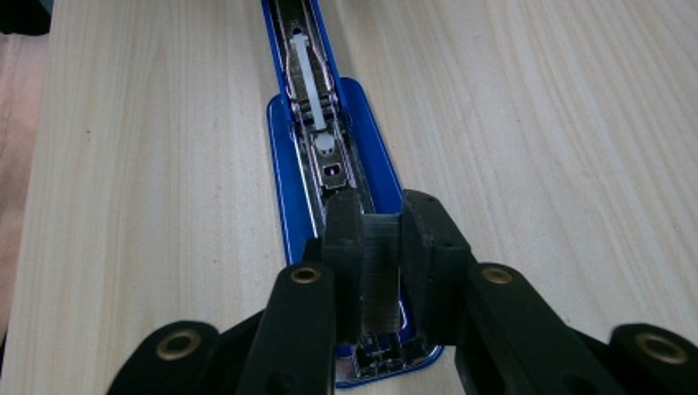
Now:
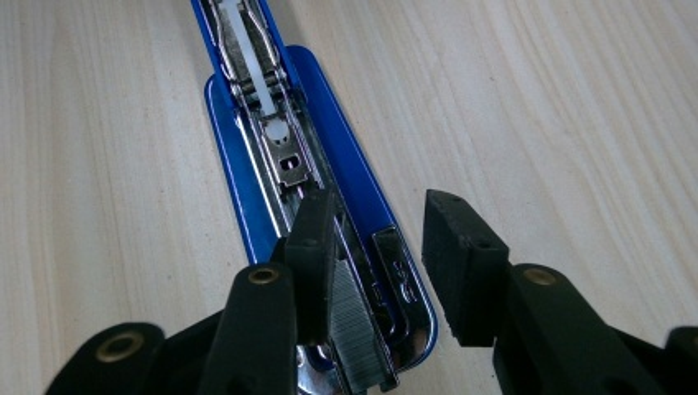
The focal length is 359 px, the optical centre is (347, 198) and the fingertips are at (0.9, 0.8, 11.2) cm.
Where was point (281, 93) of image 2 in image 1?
[332, 114]
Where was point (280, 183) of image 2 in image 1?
[322, 186]
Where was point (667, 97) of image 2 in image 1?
[688, 152]
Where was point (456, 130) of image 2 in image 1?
[481, 163]
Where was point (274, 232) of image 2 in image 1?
[311, 231]
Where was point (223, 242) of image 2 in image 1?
[264, 236]
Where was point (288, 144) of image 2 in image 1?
[333, 154]
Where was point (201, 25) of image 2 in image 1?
[274, 54]
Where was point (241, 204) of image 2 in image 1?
[284, 205]
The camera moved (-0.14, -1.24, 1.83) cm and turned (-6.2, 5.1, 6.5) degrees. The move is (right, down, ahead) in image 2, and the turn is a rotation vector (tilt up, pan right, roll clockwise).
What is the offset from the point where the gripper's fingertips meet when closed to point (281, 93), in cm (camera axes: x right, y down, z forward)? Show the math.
Same point in image 1: (332, 114)
Lens distortion: small
Corrected for the turn = (332, 114) rotated by (6.2, -5.1, -6.5) degrees = (287, 75)
Parallax in y = 75 − 93 = -18 px
Pixels from centre = 75 − 198 = -123 px
Depth = (focal length × move down − pixels from centre × move ahead) ÷ parallax = (359 × (-1.24) − (-123) × 1.83) ÷ (-18) = (-445.16 − (-225.09)) ÷ (-18) = -220.07 ÷ (-18) = 12.2 cm
Right of the camera = (x − centre x) × depth ÷ focal length = (281 − 347) × 12.2 ÷ 359 = -2.2 cm
Down from the camera = (y − centre y) × depth ÷ focal length = (93 − 198) × 12.2 ÷ 359 = -3.6 cm
Offset = (right, down, depth) − fingertips = (-2.2, -3.6, 12.2) − (0.9, 0.8, 11.2) = (-3.1, -4.4, 1.0) cm
Between the fingers? no
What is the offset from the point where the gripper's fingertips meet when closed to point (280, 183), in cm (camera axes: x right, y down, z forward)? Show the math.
Same point in image 1: (322, 186)
Lens distortion: small
Corrected for the turn = (322, 186) rotated by (6.2, -5.1, -6.5) degrees = (286, 151)
Parallax in y = 151 − 183 = -32 px
Pixels from centre = 151 − 198 = -47 px
Depth = (focal length × move down − pixels from centre × move ahead) ÷ parallax = (359 × (-1.24) − (-47) × 1.83) ÷ (-32) = (-445.16 − (-86.01)) ÷ (-32) = -359.15 ÷ (-32) = 11.2 cm
Right of the camera = (x − centre x) × depth ÷ focal length = (280 − 347) × 11.2 ÷ 359 = -2.1 cm
Down from the camera = (y − centre y) × depth ÷ focal length = (183 − 198) × 11.2 ÷ 359 = -0.5 cm
Offset = (right, down, depth) − fingertips = (-2.1, -0.5, 11.2) − (0.9, 0.8, 11.2) = (-3.0, -1.3, 0.0) cm
Between the fingers? maybe
